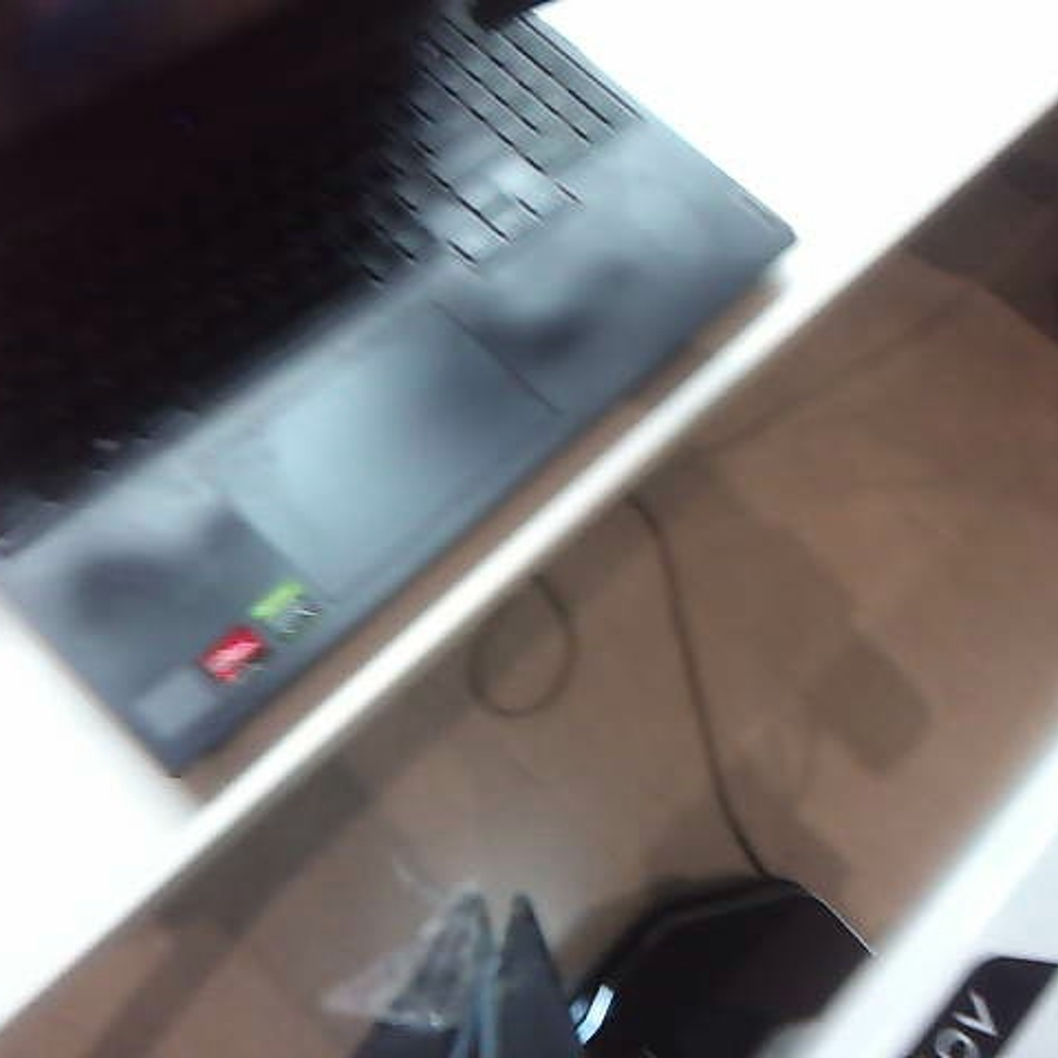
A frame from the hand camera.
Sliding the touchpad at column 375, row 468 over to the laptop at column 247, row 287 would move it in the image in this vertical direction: up.
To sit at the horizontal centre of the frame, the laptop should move right.
